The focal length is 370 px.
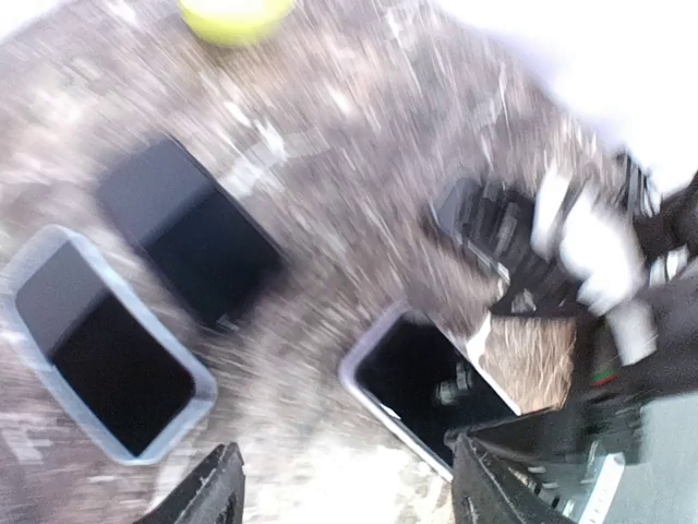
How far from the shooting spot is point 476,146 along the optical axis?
352 millimetres

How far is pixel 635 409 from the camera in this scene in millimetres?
105

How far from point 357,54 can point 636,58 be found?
429 mm

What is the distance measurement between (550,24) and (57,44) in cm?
64.6

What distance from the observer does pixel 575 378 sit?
124 millimetres

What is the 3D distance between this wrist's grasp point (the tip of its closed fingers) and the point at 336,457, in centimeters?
14.3

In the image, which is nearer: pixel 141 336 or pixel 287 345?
pixel 141 336

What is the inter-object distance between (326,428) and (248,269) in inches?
4.47

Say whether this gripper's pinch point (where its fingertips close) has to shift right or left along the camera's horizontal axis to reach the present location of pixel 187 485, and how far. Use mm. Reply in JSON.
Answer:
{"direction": "left", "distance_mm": 36}

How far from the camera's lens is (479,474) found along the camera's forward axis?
73 millimetres

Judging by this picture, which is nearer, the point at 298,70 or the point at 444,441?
the point at 444,441

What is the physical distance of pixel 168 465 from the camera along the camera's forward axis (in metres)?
0.187

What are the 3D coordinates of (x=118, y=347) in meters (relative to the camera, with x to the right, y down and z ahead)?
(-0.133, 0.050, 0.194)

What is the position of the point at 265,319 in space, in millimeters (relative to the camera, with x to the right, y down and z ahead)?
(-48, 36, 237)

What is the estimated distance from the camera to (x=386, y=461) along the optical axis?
224mm

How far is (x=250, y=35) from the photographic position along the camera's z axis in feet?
1.005

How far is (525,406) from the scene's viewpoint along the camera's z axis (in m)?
0.265

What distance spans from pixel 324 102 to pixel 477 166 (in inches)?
6.23

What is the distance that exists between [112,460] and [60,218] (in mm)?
169

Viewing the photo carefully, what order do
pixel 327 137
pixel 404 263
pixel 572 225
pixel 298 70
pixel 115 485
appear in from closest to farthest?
1. pixel 572 225
2. pixel 115 485
3. pixel 404 263
4. pixel 327 137
5. pixel 298 70

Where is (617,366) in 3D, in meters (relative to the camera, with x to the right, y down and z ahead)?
(0.107, 0.039, 0.113)

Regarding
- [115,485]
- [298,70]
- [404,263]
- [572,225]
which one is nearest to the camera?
[572,225]

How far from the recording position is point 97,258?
0.216 metres

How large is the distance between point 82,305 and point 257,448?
14.1 centimetres

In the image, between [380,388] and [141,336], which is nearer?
[141,336]

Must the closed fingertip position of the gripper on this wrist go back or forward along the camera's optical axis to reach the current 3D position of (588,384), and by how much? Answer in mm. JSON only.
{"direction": "forward", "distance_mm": 25}

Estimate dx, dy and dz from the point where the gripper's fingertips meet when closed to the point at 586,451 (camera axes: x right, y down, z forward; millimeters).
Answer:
(95, 21, 21)
